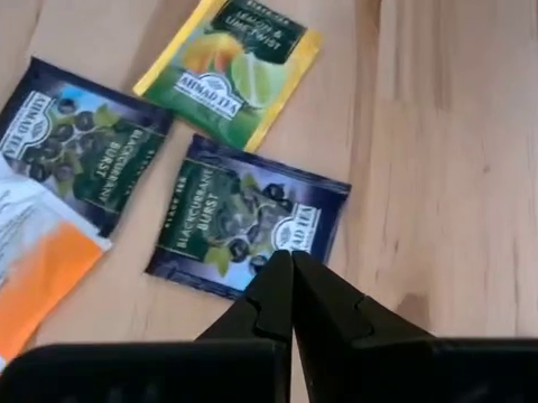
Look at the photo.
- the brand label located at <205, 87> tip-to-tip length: 3.3 cm.
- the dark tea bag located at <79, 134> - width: 7.1 cm.
